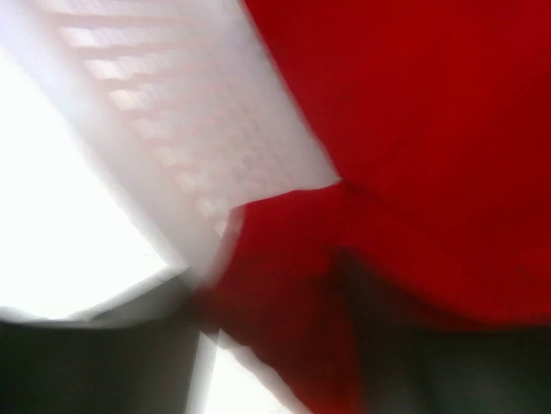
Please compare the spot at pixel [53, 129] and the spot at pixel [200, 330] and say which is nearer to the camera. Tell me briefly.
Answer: Should be the spot at pixel [200, 330].
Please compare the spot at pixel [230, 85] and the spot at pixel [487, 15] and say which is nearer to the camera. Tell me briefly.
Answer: Should be the spot at pixel [487, 15].
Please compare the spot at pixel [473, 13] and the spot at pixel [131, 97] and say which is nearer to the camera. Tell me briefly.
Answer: Should be the spot at pixel [473, 13].
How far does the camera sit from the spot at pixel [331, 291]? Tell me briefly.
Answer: Estimated at 13.8 centimeters.
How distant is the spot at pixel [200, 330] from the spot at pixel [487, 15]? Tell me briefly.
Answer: That's roughly 17.0 centimeters.
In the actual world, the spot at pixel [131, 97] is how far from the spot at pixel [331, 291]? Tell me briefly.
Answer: My estimate is 15.3 centimeters.
